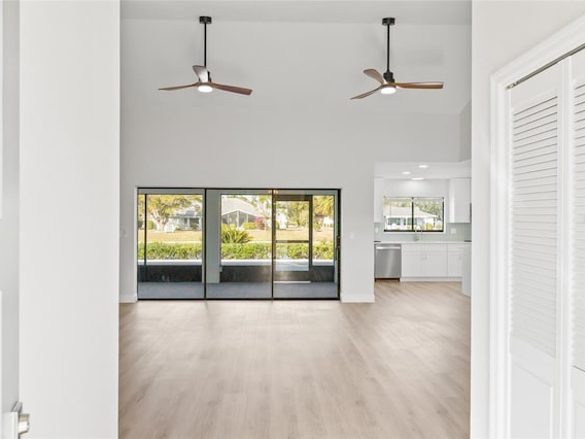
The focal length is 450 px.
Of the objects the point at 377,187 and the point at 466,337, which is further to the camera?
the point at 377,187

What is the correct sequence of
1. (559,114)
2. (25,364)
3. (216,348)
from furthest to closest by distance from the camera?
(216,348)
(559,114)
(25,364)

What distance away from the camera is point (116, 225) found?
90.3 inches

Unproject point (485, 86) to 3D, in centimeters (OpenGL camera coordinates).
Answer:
(98, 68, -229)

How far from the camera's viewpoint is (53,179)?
1431 millimetres

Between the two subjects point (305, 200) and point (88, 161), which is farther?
point (305, 200)

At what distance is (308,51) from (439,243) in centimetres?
572

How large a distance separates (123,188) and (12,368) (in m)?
7.20

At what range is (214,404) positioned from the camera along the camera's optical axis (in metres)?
3.30

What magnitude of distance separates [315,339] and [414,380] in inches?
63.1

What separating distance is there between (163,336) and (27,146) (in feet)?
14.7

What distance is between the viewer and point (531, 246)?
1889 mm

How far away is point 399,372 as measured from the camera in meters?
4.05

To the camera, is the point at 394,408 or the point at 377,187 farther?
the point at 377,187

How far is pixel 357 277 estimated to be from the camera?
25.4ft

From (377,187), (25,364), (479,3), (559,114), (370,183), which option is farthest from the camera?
(377,187)

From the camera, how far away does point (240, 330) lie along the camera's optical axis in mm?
5673

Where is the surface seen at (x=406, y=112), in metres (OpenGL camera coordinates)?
(1.96, 1.84, -7.77)

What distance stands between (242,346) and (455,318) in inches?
128

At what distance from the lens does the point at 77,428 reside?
1659mm

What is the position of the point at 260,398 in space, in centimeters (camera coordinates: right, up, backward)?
(-25, -136, -342)

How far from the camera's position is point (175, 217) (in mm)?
7865

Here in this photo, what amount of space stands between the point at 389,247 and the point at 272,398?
7249 mm
